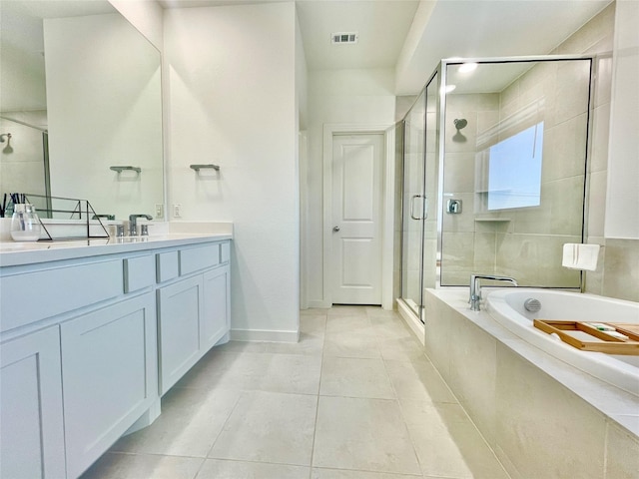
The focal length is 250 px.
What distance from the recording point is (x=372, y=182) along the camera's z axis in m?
2.92

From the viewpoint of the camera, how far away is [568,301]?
152cm

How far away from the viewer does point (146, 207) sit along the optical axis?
6.14 feet

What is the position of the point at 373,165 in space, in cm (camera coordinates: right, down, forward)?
(62, -85, 291)

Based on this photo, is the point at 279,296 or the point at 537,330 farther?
the point at 279,296

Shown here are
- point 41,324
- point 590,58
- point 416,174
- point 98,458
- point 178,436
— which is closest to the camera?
point 41,324

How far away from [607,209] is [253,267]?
2.37m

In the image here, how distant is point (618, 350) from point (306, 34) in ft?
9.48

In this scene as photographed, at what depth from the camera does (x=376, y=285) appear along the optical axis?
2990 mm

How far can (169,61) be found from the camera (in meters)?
2.02

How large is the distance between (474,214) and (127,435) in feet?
9.79

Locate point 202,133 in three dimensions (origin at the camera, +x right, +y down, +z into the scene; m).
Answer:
(-0.93, -0.84, 2.02)

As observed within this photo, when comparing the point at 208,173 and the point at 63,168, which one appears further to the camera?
the point at 208,173

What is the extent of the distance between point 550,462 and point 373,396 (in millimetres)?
760

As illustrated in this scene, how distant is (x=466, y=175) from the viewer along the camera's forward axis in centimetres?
252

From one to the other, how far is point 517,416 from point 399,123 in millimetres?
2681

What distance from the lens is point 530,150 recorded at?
2197mm

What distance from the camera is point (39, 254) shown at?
0.67m

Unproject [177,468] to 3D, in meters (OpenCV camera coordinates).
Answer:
(-0.54, 0.87, 0.97)

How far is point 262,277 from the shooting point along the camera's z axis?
204 cm

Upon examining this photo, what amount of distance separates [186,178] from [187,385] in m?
1.49

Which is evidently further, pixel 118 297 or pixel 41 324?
pixel 118 297

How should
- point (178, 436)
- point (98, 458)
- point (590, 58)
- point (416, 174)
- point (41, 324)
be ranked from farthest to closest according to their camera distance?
point (416, 174), point (590, 58), point (178, 436), point (98, 458), point (41, 324)
